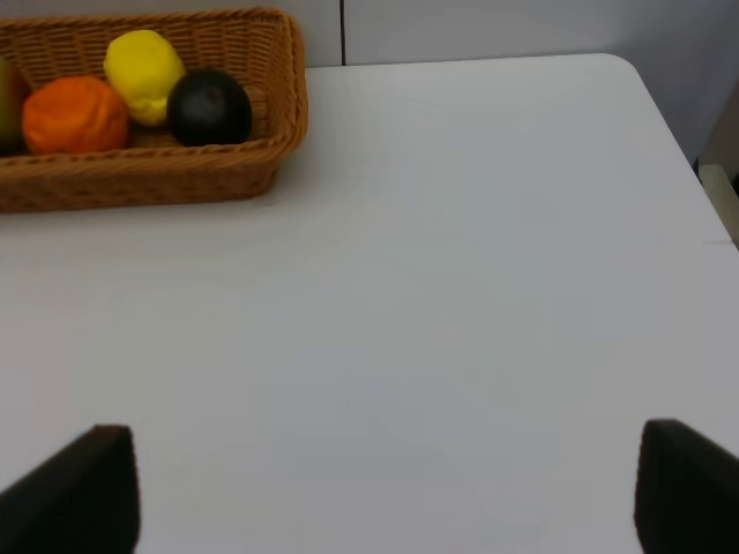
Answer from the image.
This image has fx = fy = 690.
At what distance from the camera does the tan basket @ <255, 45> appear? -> About 601 millimetres.
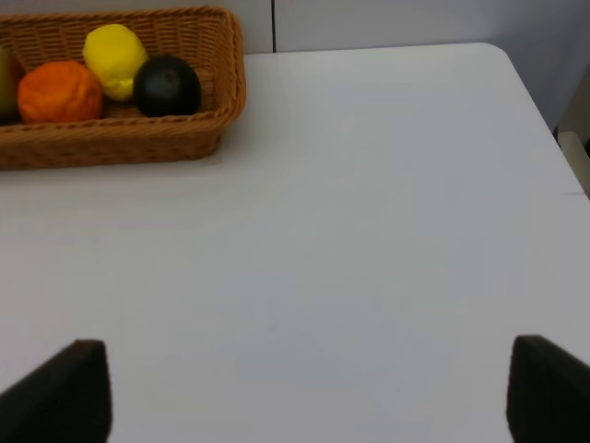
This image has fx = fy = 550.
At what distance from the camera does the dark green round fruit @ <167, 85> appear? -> About 511 millimetres.
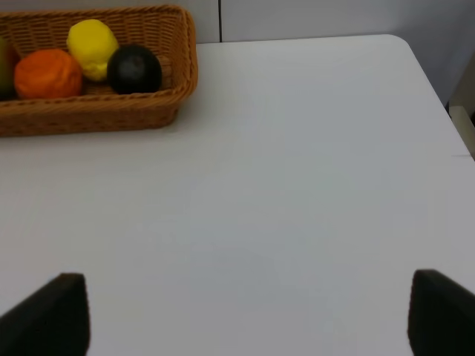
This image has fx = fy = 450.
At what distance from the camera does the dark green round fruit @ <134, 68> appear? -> About 511 millimetres.
